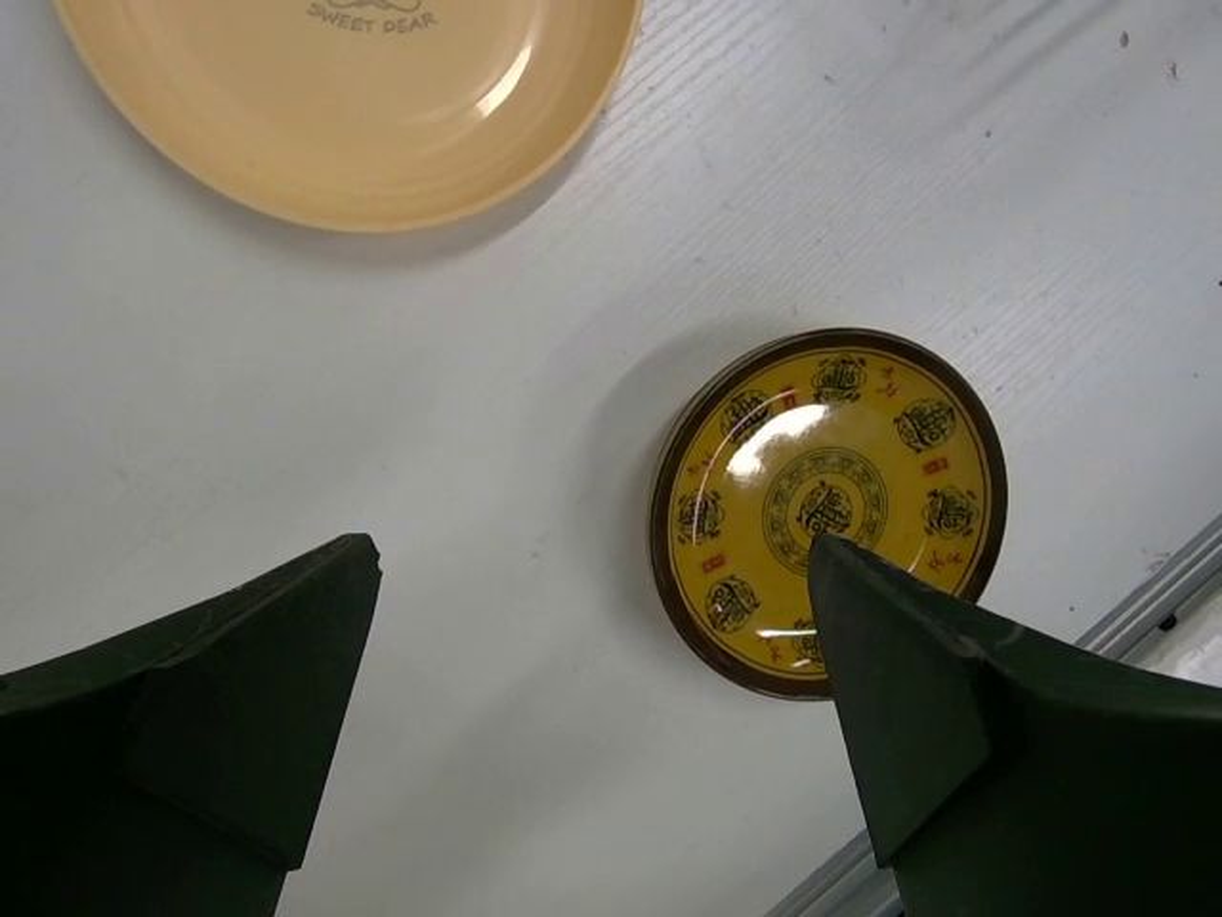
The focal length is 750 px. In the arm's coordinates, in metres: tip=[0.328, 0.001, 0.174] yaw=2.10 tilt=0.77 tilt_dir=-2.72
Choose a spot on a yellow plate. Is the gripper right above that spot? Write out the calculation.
Yellow plate: pixel (821, 488)
Going straight down, the gripper lands at: (562, 461)
Offset right in the picture ≈ 0.105 m
Offset up in the picture ≈ -0.010 m
Picture right, in the arm's axes = (cos(yaw), sin(yaw)) = (cos(2.10), sin(2.10)) = (-0.505, 0.863)
Picture up, in the arm's axes = (-sin(yaw), cos(yaw)) = (-0.863, -0.505)
Move = offset right × picture right + offset up × picture up = 0.105 × (-0.505, 0.863) + (-0.010) × (-0.863, -0.505) = (-0.044, 0.096) m
Target = tip + move = (0.328, 0.001) + (-0.044, 0.096) = (0.284, 0.097) m
Distance to move = √((-0.044)² + 0.096²) = 0.106 m
Lined up (within 0.02 m)? 0.106 ≥ 0.02, so no
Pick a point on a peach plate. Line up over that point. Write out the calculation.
Peach plate: pixel (342, 98)
Going straight down, the gripper lands at: (562, 461)
Offset right in the picture ≈ -0.079 m
Offset up in the picture ≈ 0.138 m
Picture right, in the arm's axes = (cos(yaw), sin(yaw)) = (cos(2.10), sin(2.10)) = (-0.505, 0.863)
Picture up, in the arm's axes = (-sin(yaw), cos(yaw)) = (-0.863, -0.505)
Move = offset right × picture right + offset up × picture up = -0.079 × (-0.505, 0.863) + 0.138 × (-0.863, -0.505) = (-0.079, -0.138) m
Target = tip + move = (0.328, 0.001) + (-0.079, -0.138) = (0.249, -0.137) m
Distance to move = √((-0.079)² + (-0.138)²) = 0.159 m
Lined up before the move (within 0.02 m)? 0.159 ≥ 0.02, so no
